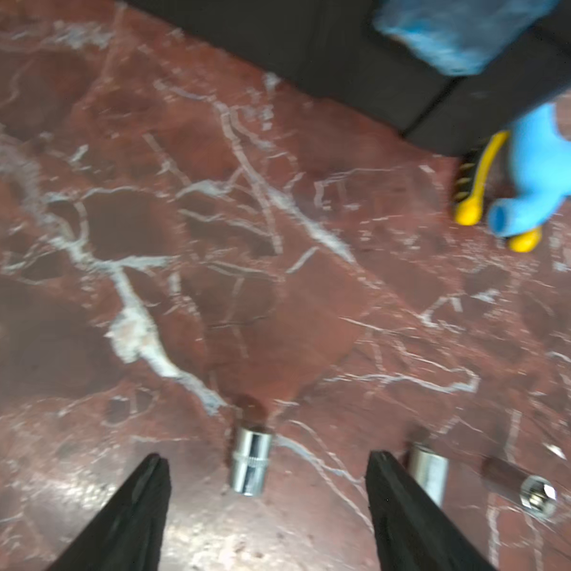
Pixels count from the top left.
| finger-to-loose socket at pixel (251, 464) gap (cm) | 6 |
